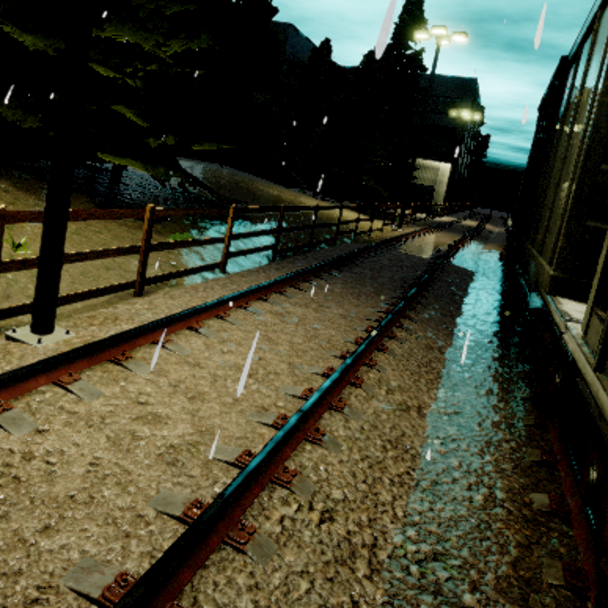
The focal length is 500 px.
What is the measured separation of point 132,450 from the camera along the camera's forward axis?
3803 mm

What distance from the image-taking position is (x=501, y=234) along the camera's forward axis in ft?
127

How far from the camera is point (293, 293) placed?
29.9 feet

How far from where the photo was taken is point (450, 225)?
37.5 m

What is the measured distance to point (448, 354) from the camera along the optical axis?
7.83 m

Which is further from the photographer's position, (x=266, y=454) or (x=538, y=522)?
(x=538, y=522)

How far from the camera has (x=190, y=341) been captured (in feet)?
19.6

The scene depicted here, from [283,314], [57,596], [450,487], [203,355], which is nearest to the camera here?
[57,596]

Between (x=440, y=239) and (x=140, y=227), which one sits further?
(x=440, y=239)

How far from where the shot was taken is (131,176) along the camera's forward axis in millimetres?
15268

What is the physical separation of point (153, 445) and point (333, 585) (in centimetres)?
160

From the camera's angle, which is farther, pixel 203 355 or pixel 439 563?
pixel 203 355

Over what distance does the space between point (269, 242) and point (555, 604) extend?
10.5 meters

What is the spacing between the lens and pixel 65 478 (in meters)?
3.36

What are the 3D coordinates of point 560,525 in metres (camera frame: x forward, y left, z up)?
(4.13, -1.86, -1.57)

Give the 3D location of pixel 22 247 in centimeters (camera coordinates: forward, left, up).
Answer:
(723, 423, 87)

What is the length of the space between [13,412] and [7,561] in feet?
4.57

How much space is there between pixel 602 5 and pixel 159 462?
652cm

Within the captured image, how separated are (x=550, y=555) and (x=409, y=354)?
3.63 meters

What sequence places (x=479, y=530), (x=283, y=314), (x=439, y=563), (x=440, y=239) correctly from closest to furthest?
(x=439, y=563)
(x=479, y=530)
(x=283, y=314)
(x=440, y=239)

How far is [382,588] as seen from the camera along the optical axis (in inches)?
129

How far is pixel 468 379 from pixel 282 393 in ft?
9.33

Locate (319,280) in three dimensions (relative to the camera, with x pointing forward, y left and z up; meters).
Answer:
(10.57, -0.30, 0.56)
